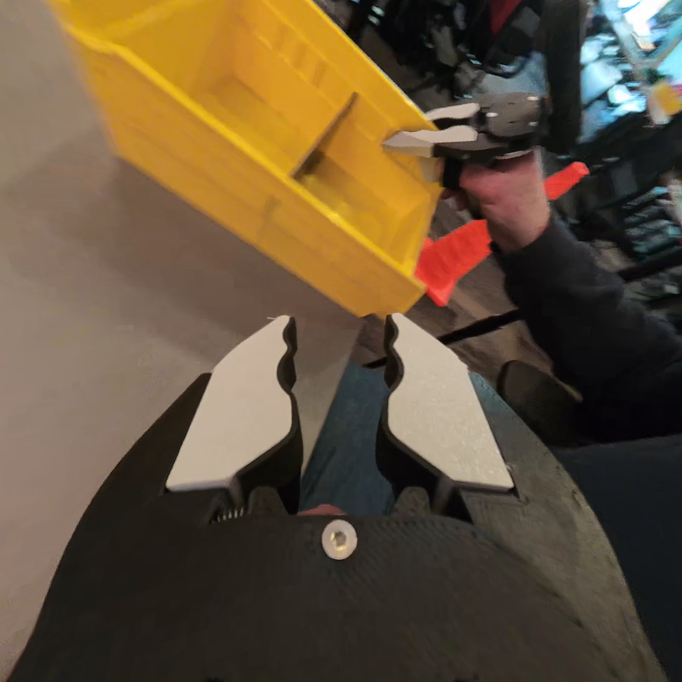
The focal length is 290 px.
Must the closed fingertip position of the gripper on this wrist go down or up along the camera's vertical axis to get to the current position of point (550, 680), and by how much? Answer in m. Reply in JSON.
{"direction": "down", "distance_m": 0.053}

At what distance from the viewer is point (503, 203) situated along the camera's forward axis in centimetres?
31.3

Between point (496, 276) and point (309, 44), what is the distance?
6.229ft

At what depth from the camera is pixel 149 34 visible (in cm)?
21.2

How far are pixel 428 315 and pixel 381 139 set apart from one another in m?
1.175

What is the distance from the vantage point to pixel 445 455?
0.067m

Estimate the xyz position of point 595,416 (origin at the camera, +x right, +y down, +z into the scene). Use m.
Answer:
(0.305, 0.091, 0.342)

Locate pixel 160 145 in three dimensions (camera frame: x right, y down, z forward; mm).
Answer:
(-135, -146, 213)

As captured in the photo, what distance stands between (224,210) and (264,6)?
21.1cm

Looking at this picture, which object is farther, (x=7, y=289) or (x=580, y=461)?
(x=580, y=461)

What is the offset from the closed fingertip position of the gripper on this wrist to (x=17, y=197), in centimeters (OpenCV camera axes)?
(-23.0, -9.2, 6.1)

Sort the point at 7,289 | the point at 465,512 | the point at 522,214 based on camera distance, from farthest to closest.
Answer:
the point at 522,214 > the point at 7,289 > the point at 465,512

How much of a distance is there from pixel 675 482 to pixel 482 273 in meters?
1.833

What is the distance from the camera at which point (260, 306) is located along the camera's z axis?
0.884 feet

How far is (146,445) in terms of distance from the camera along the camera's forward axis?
0.227 feet

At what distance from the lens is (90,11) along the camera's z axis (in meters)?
0.170

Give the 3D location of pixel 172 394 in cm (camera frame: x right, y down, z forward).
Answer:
(-12.7, 4.1, 21.6)

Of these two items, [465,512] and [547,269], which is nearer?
[465,512]

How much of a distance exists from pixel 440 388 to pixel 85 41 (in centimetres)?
26.8

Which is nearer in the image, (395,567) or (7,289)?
(395,567)

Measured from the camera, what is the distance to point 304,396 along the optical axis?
0.871 ft

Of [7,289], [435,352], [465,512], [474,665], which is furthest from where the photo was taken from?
[7,289]

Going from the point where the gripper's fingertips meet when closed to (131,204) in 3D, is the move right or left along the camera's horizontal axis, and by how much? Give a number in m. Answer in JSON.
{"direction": "left", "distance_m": 0.176}

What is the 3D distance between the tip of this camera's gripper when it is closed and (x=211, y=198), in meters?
0.187

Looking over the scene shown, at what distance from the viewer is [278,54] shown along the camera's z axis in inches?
11.89

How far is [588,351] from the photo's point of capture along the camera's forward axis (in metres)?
0.339

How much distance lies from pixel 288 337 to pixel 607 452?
0.273 metres
